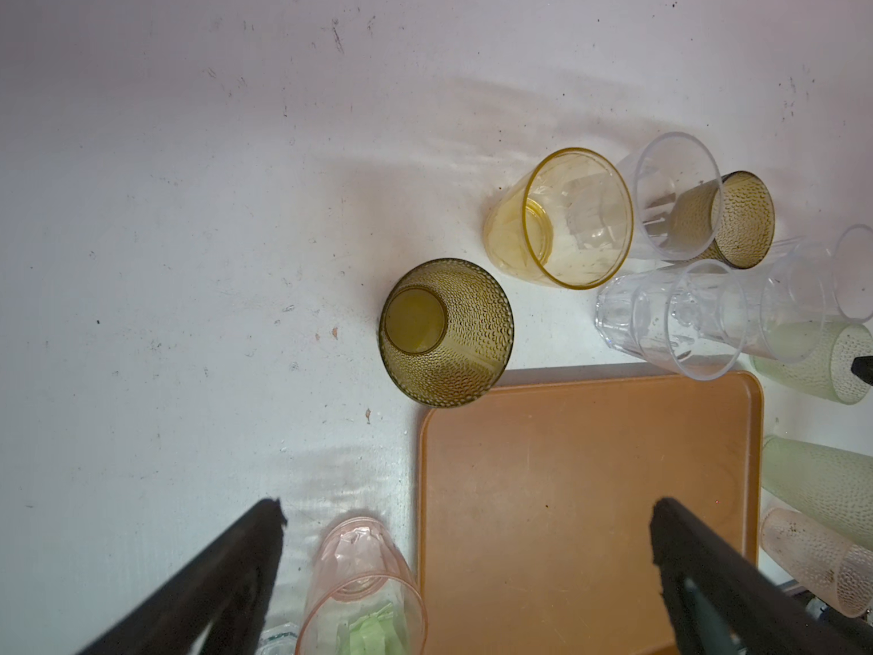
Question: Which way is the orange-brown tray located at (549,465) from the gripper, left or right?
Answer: Right

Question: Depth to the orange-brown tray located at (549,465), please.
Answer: 13.3 in

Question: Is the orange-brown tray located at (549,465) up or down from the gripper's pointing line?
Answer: Down

